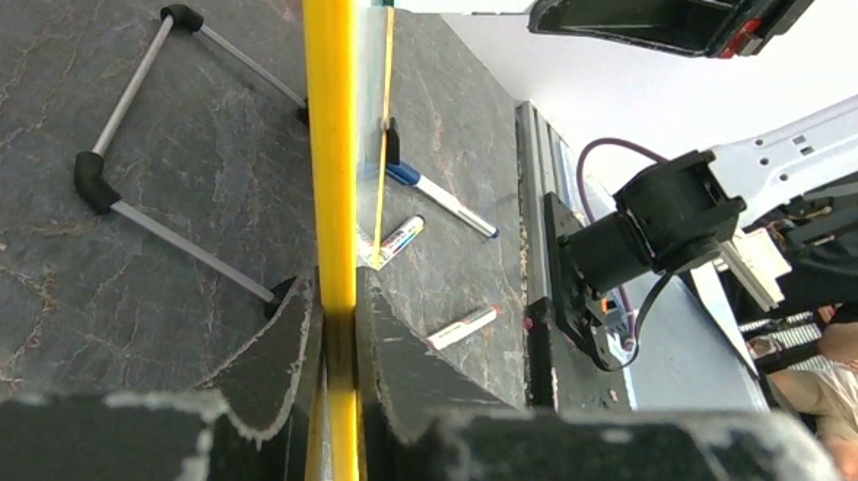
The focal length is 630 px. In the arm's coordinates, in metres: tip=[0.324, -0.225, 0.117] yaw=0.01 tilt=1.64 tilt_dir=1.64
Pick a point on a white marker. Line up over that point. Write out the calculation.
White marker: pixel (457, 330)
Spot straight below the gripper: (124, 435)
Error right in the picture ≈ 0.192 m
Error up in the picture ≈ 0.126 m
Picture right, in the arm's axes = (cos(yaw), sin(yaw)) = (cos(0.01), sin(0.01)) = (1.000, 0.010)
Picture up, in the arm's axes = (-sin(yaw), cos(yaw)) = (-0.010, 1.000)
Move = error right * picture right + error up * picture up = 0.192 * (1.000, 0.010) + 0.126 * (-0.010, 1.000) = (0.191, 0.128) m
Goal = tip + move = (0.324, -0.225) + (0.191, 0.128) = (0.515, -0.097) m
Distance to move = sqrt(0.191^2 + 0.128^2) = 0.230 m
Lined up already (within 0.02 m)? 0.230 >= 0.02, so no
